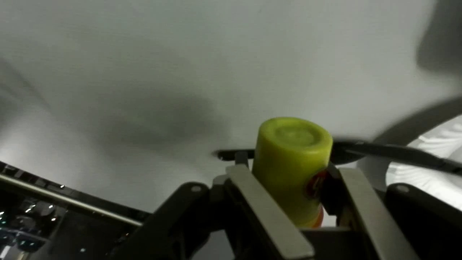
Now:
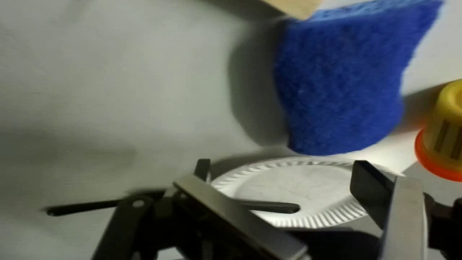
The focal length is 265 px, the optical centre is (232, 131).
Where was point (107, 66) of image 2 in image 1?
out of view
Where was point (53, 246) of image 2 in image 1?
hidden
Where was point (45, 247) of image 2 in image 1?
hidden
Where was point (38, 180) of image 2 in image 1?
[223, 110]
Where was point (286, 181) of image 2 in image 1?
out of view
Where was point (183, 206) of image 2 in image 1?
on the gripper
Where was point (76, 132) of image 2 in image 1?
[292, 37]
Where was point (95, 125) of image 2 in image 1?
[320, 22]
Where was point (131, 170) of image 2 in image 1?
[326, 103]
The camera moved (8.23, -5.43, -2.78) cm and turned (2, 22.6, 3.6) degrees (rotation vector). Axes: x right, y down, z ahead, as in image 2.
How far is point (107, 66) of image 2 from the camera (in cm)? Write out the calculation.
Match in image 1: out of view, so can't triangulate
Estimated depth ≈ 14.7 cm
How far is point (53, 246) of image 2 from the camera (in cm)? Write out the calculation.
Match in image 1: hidden, so can't triangulate
Estimated depth ≈ 44.1 cm
